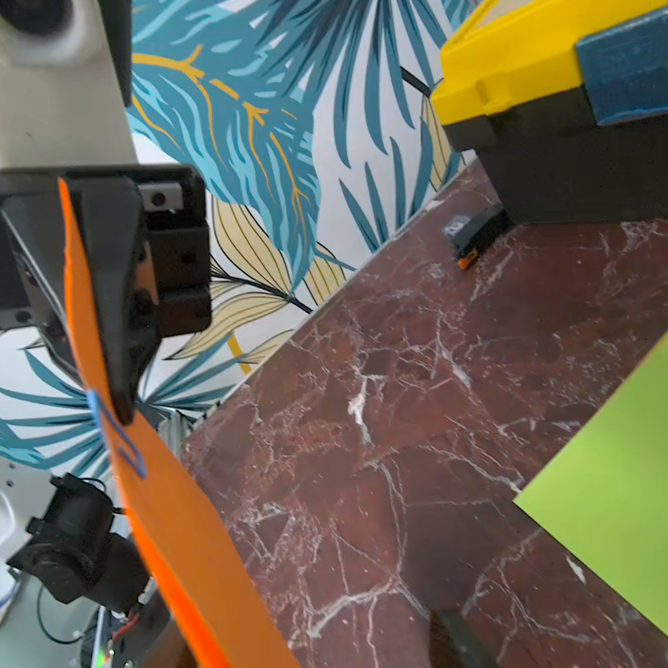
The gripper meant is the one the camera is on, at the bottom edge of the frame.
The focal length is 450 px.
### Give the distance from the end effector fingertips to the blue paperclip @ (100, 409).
6.6 cm

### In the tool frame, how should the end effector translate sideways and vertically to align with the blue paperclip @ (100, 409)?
left by 4.9 cm, up by 3.6 cm

